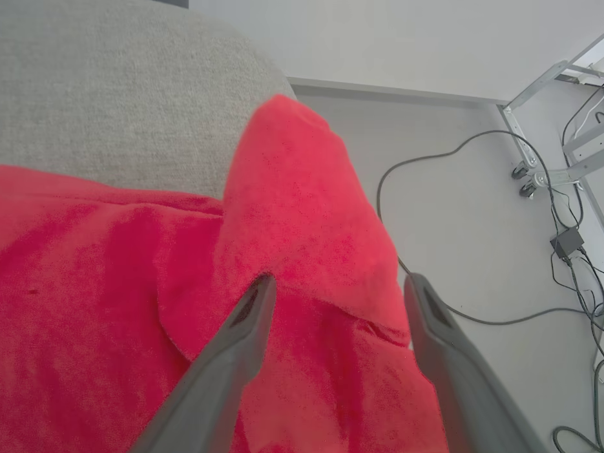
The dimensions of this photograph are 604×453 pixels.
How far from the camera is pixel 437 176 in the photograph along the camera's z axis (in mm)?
753

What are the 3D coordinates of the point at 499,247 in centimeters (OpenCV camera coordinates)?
(47.4, 5.2, 72.3)

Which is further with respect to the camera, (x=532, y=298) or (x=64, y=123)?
(x=532, y=298)

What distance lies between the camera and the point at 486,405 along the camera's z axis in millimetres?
59

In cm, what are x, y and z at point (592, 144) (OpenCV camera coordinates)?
(78.0, -22.2, 77.5)

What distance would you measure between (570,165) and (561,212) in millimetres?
145

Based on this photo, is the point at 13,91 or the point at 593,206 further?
the point at 593,206

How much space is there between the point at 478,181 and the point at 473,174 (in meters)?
0.023

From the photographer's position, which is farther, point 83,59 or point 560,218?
point 560,218

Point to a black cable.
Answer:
[438,156]

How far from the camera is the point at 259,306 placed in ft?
0.312

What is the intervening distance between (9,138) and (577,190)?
1.194 meters

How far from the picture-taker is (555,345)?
2.208 ft

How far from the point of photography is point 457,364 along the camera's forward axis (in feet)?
0.230

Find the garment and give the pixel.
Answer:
[81,287]

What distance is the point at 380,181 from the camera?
699 millimetres

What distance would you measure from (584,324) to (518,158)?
18.61 inches

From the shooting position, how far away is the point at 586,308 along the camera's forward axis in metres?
0.731

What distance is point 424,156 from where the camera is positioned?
0.766 metres
